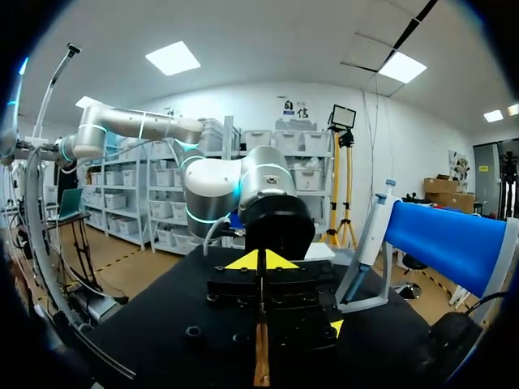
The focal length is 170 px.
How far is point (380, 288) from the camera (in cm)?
34.5
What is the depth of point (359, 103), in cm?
218.6
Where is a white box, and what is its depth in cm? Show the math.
Pixel: (256, 138)
Opposite edges: (246, 140), (270, 140)
Apparent size = 270 - 246 = 24 px
Actual size ≈ 26.5 cm
Distance from the camera = focal length · actual size / apparent size = 170 · 26.5 / 24 = 187.7 cm
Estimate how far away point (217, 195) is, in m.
0.285
